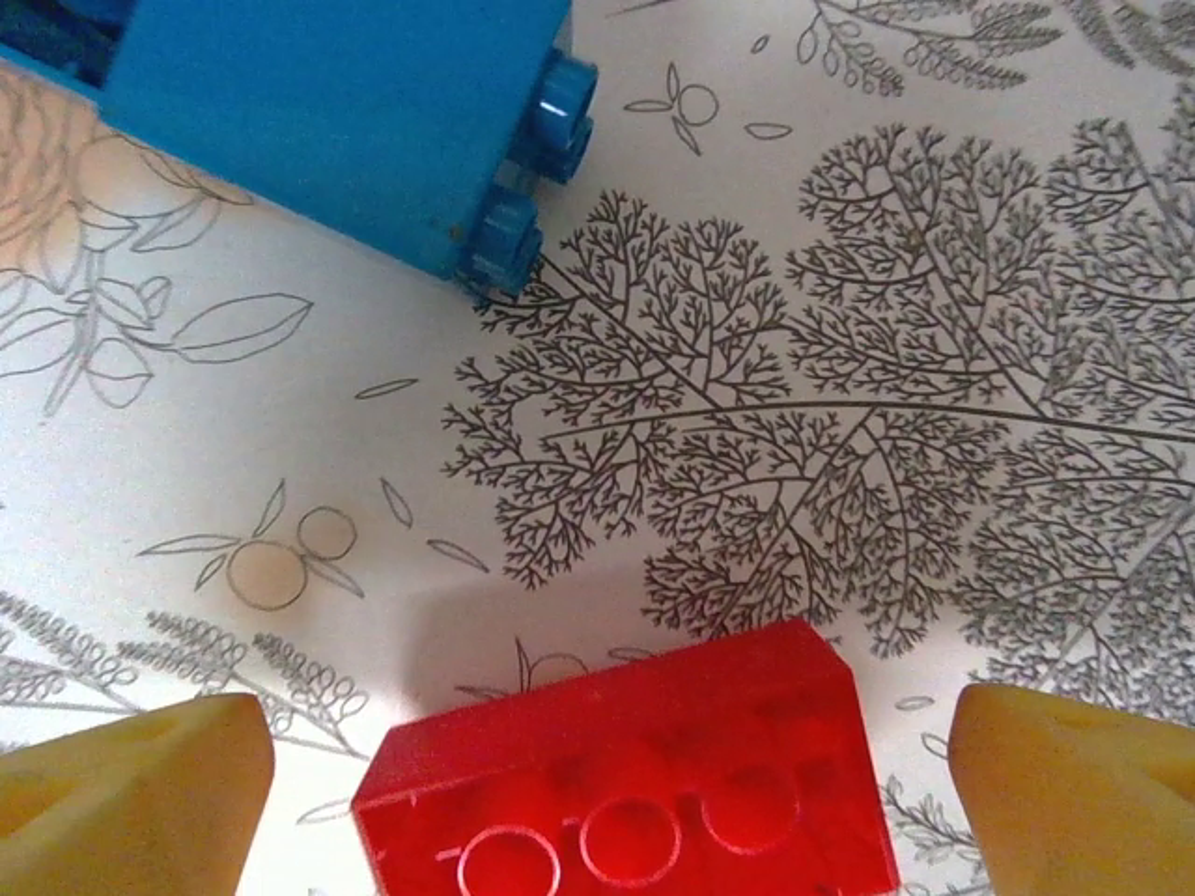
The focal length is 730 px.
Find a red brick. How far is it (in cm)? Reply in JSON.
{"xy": [635, 784], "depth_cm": 9.0}
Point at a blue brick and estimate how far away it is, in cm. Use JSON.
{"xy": [337, 103], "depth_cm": 7.2}
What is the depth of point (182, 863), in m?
0.076
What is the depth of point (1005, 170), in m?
0.107
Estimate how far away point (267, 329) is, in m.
0.105
